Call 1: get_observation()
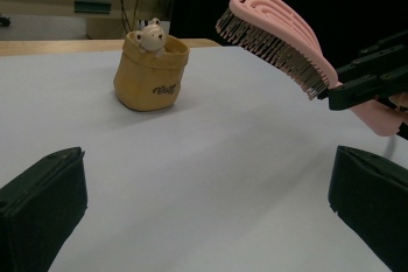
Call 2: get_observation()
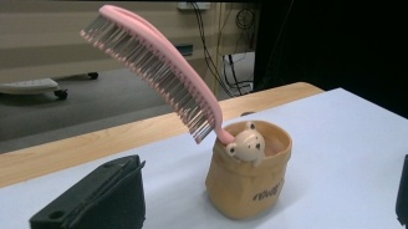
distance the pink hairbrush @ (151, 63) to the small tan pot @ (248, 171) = 4.7 in
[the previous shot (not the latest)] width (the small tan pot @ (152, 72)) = 2.9 in
